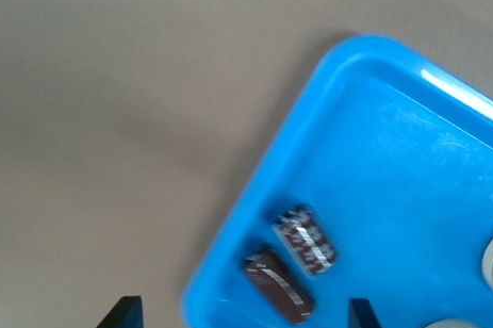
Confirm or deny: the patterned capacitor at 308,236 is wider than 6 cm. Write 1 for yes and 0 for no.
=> 0
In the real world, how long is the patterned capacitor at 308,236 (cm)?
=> 5.0 cm.
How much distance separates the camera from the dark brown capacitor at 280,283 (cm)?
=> 30.8 cm.
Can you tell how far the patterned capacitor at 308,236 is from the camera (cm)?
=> 29.3 cm.
